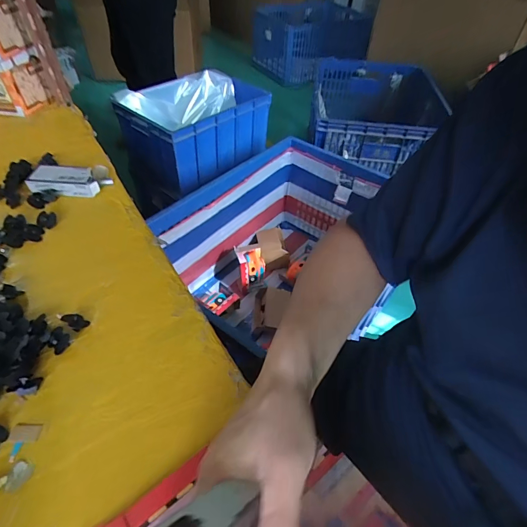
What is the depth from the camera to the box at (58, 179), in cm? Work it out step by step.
Opposite edges: (25, 181), (100, 188)
Actual size across the line of sight ≈ 13.4 cm
Apparent size = √((100 − 25)² + (188 − 181)²) = 75 px
Focal length ≈ 350 px
Depth = focal length × actual size / apparent size = 350 × 13.4 / 75 = 62.5 cm
